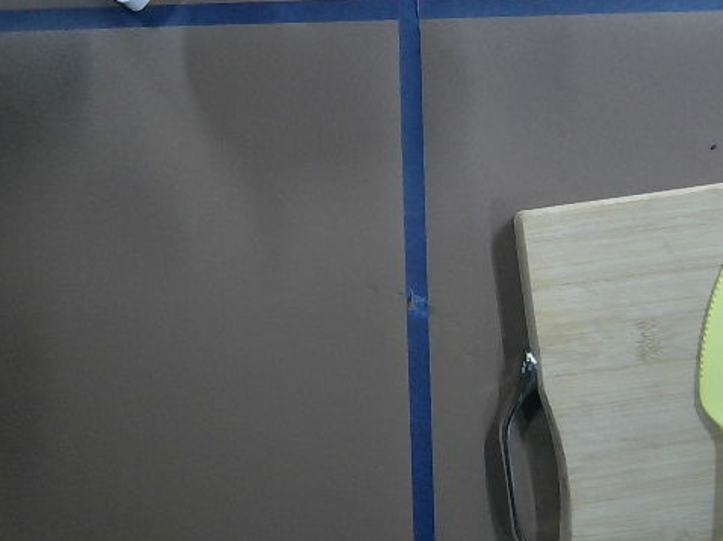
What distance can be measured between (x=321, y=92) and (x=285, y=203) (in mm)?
52

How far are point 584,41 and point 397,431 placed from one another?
193mm

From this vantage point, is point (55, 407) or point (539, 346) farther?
point (55, 407)

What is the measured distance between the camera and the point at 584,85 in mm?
305

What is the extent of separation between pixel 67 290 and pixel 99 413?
0.183ft

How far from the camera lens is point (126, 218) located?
317 mm

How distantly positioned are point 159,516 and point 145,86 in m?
0.190

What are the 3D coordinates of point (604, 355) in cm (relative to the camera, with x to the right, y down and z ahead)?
(10.4, 3.7, 29.9)

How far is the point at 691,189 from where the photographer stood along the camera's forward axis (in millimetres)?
297

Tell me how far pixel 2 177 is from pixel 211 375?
4.97 inches

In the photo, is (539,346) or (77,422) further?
(77,422)

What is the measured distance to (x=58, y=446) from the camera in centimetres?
32.3

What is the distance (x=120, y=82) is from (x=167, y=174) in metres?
0.045

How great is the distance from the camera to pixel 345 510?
0.320 metres

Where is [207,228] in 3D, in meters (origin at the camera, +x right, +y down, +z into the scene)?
(-0.068, -0.019, 0.316)

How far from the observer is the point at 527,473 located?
314 mm

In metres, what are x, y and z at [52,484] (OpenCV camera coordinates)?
(-0.136, 0.094, 0.324)

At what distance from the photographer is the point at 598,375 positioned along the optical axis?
0.981ft

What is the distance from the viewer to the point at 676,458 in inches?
11.80

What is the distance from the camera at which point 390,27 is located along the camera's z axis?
1.010ft

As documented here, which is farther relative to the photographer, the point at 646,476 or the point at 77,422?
the point at 77,422
